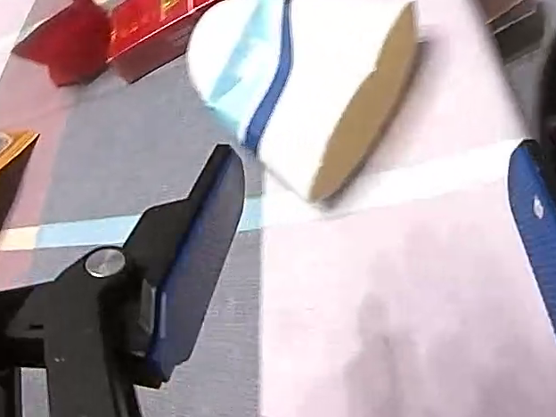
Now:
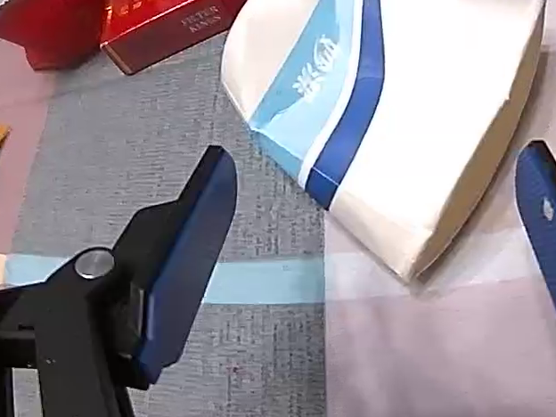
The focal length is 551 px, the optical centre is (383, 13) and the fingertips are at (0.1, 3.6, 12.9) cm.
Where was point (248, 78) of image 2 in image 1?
[205, 71]
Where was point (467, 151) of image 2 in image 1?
[343, 107]
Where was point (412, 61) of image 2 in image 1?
[312, 51]
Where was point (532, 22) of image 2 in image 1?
[395, 17]
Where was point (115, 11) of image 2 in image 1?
[117, 34]
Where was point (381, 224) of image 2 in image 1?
[290, 161]
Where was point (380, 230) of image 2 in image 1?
[291, 168]
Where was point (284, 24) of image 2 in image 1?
[228, 30]
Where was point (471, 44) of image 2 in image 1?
[351, 34]
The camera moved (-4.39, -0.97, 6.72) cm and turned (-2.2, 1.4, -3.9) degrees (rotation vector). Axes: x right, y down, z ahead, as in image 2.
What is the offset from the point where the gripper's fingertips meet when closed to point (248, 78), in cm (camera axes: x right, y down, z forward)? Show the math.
Match in image 1: (205, 71)
Lens distortion: too large to triangulate
Depth ≈ 16.4 cm
Right of the camera = (x - centre x) · depth / focal length = (248 - 383) · 16.4 / 551 = -4.0 cm
Down from the camera = (y - centre y) · depth / focal length = (78 - 13) · 16.4 / 551 = 1.9 cm
From the fingertips = (right, down, depth) - fingertips = (-4.0, 1.9, 16.4) - (0.1, 3.6, 12.9) = (-4.1, -1.7, 3.5) cm
Between the fingers? no
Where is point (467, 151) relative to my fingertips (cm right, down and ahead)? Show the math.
Match in image 1: (343, 107)
Lens distortion: small
Without the rotation = (343, 107) rotated by (2.2, -1.4, 3.9) degrees = (324, 82)
Disparity in x = 324 - 467 = -143 px
Pixels from centre = 324 - 383 = -59 px
Depth = (focal length · move right - pixels from centre · move ahead) / disparity = (551 · (-4.39) - (-59) · 6.72) / (-143) = (-2418.89 - (-396.48)) / (-143) = -2022.41 / (-143) = 14.1 cm
Right of the camera = (x - centre x) · depth / focal length = (467 - 383) · 14.1 / 551 = 2.1 cm
Down from the camera = (y - centre y) · depth / focal length = (151 - 13) · 14.1 / 551 = 3.5 cm
From the fingertips = (right, down, depth) - fingertips = (2.1, 3.5, 14.1) - (0.1, 3.6, 12.9) = (2.0, -0.1, 1.2) cm
Between the fingers? maybe
